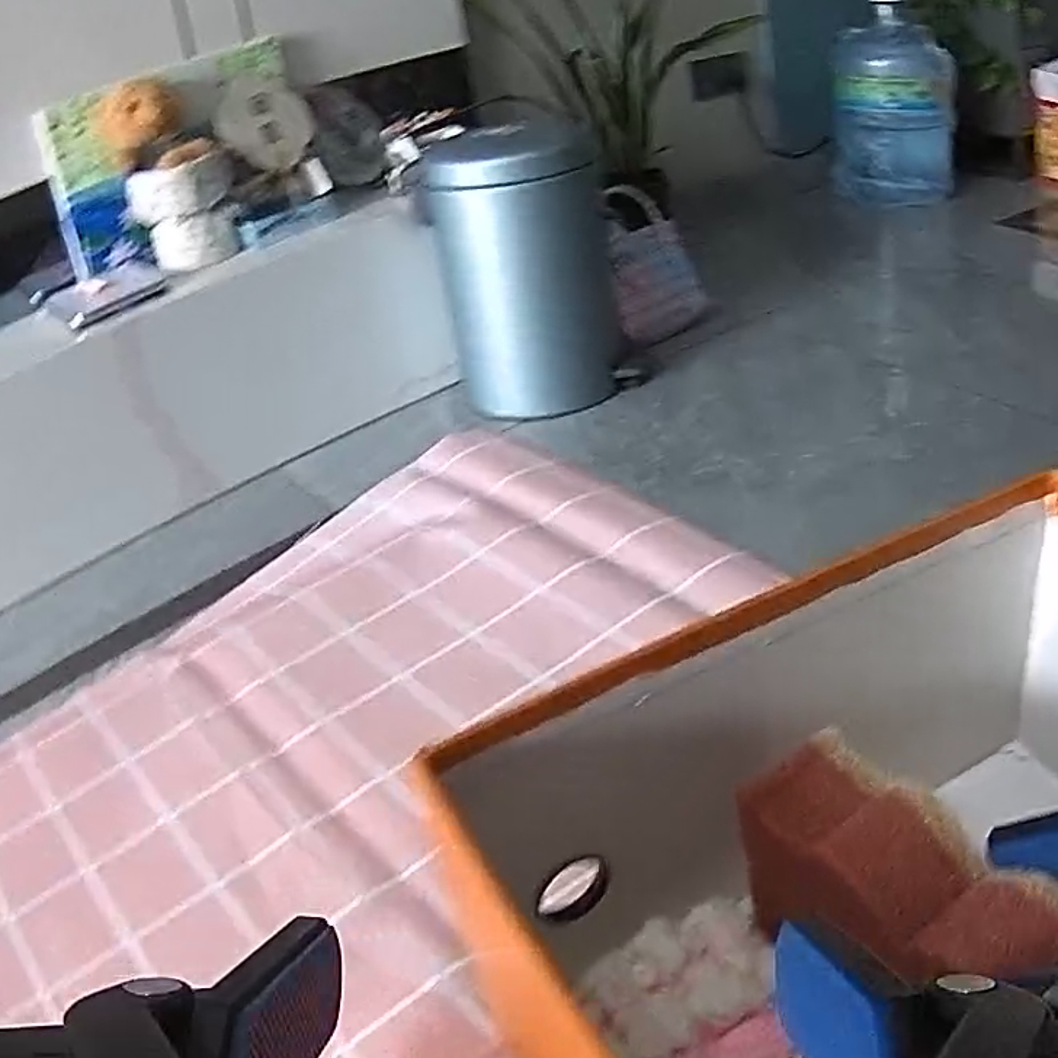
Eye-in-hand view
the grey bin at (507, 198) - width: 22.9 cm
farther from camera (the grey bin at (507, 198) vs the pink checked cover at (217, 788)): the grey bin
